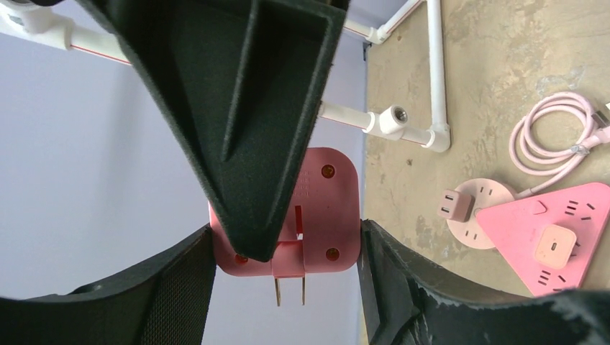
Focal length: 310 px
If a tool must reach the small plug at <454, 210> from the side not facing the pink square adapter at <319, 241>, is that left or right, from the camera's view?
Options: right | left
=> right
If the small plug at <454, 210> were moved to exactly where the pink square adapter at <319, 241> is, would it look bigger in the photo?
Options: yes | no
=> yes
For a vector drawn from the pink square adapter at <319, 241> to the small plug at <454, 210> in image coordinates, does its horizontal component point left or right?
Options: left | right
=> right
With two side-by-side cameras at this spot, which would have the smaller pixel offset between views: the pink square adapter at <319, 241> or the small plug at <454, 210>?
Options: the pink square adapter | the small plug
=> the small plug
